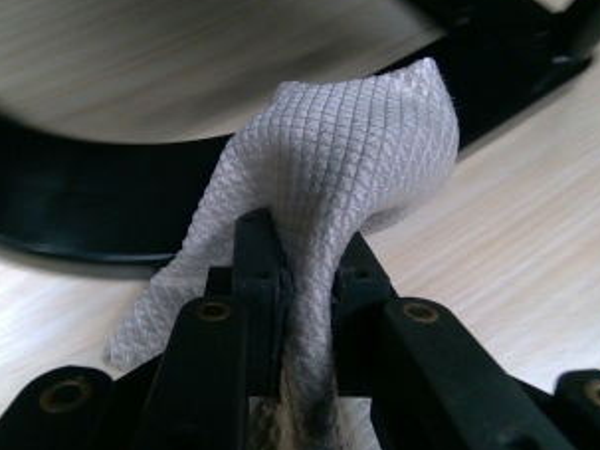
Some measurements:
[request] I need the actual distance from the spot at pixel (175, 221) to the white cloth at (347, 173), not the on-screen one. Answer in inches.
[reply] 2.0
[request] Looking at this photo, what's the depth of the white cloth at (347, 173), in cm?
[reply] 8.4
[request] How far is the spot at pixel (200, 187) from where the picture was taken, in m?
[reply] 0.124
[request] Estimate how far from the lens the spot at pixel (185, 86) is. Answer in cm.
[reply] 15.1
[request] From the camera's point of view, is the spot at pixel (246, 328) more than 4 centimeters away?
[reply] yes
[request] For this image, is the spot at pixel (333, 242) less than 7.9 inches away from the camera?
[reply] yes
